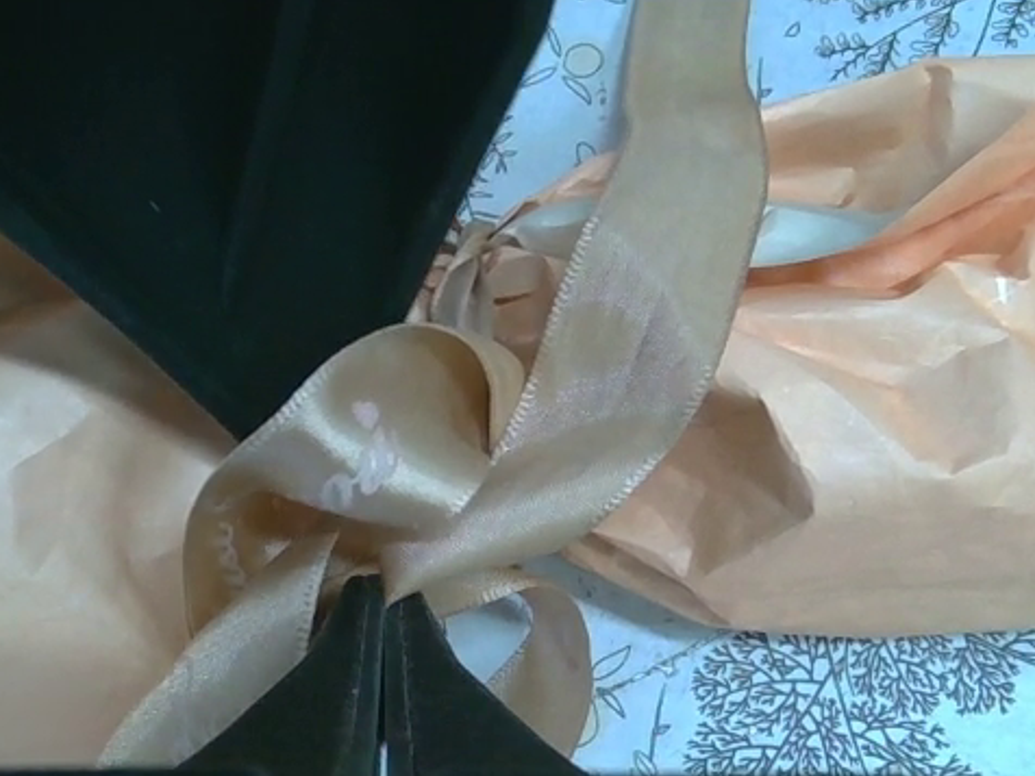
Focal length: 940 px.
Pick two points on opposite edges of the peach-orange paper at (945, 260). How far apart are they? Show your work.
Physical size: about 11.0 cm
Endpoints: (945, 61), (945, 631)
Size in pixels = 631 - 61 = 570 px
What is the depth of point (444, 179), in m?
0.10
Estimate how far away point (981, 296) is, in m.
0.15
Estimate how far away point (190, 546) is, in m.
0.14
